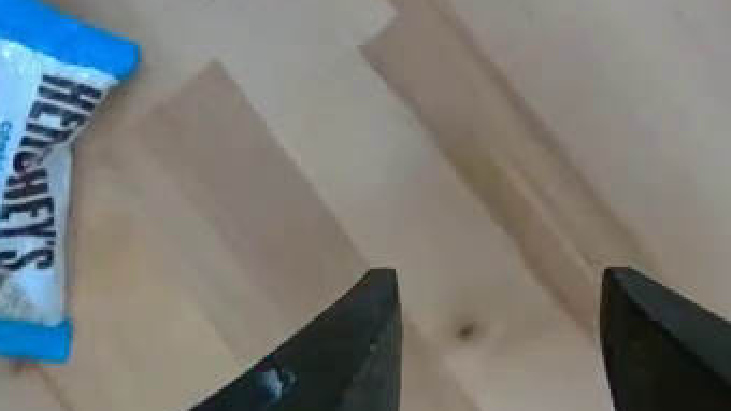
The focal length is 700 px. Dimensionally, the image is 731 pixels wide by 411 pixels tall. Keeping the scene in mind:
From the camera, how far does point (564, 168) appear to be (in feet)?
0.56

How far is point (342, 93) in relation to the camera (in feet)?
0.58

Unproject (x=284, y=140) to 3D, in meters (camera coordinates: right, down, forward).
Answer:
(-0.020, -0.017, 0.182)

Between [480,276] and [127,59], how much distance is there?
103 mm

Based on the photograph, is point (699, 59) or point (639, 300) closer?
point (639, 300)

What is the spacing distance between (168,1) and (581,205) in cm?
11.7

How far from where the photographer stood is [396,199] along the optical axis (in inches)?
6.99

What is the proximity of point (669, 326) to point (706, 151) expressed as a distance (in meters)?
0.10

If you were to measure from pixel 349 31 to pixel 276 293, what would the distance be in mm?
69

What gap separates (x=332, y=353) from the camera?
76 mm

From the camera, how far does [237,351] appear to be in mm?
188

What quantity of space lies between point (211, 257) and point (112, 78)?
50mm

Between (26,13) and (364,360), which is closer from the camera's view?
(364,360)

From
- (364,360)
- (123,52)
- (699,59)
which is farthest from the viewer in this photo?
(123,52)

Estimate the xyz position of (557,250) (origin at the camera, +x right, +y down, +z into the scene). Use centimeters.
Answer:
(4.8, 1.1, 17.1)

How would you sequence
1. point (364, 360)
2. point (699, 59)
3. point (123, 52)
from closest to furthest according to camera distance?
point (364, 360), point (699, 59), point (123, 52)

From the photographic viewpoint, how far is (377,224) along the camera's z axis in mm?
179

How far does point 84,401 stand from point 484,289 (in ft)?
0.36

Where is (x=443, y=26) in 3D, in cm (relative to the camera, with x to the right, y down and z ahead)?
(2.0, -4.4, 17.2)

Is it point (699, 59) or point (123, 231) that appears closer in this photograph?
point (699, 59)

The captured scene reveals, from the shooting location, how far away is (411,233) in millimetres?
178

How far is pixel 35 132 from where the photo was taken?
0.17 m

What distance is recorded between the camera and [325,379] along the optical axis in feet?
0.23
